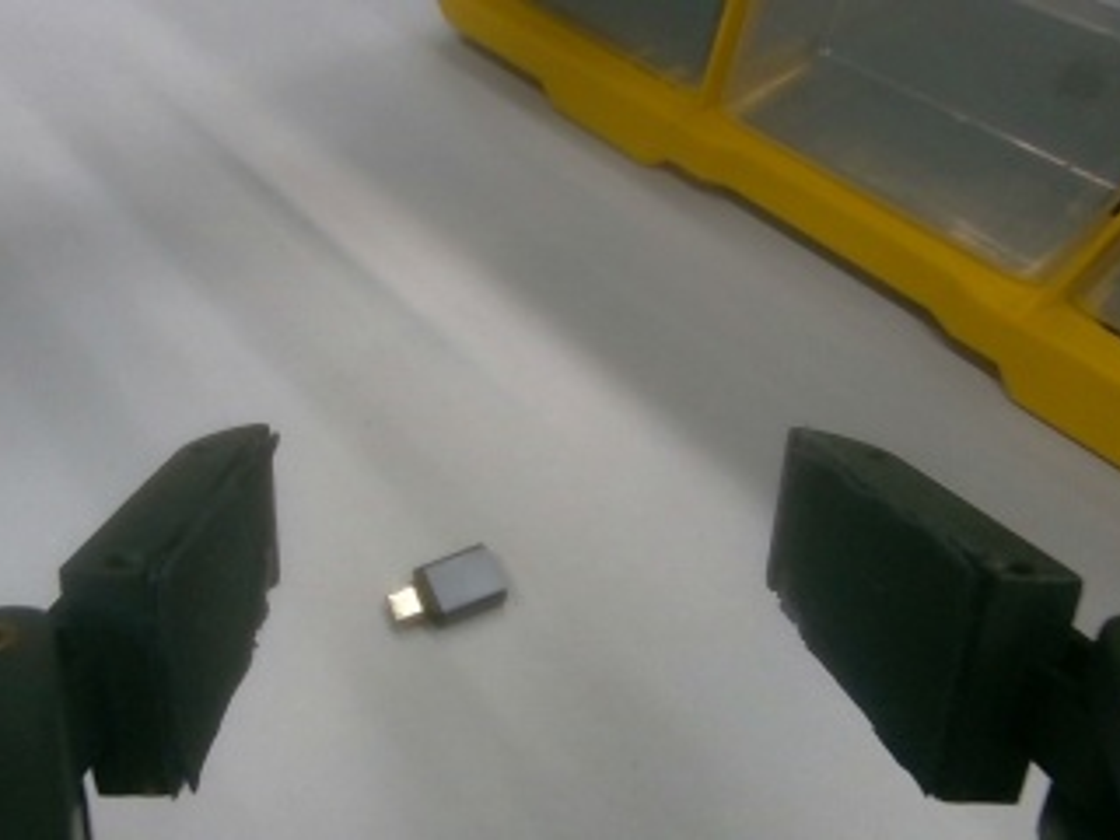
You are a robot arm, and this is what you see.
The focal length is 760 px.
How long is the small grey USB adapter in reality? Report lengths in cm. Answer: 2.8 cm
What's the camera depth reading for the small grey USB adapter? Report lengths in cm. Answer: 18.0 cm
Width across the small grey USB adapter, please. Report lengths in cm. Answer: 1.4 cm
